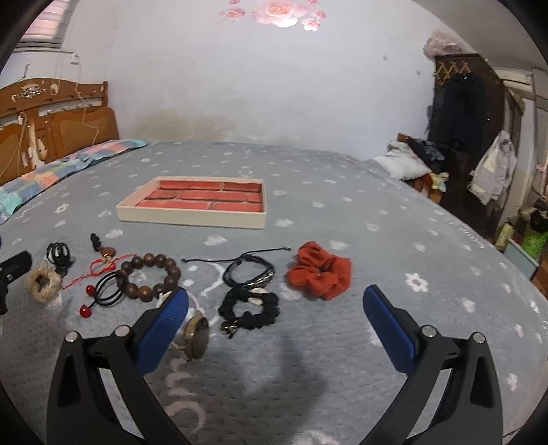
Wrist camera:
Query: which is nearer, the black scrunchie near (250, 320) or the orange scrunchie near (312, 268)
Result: The black scrunchie.
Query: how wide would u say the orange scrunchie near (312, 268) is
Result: 7.6 cm.
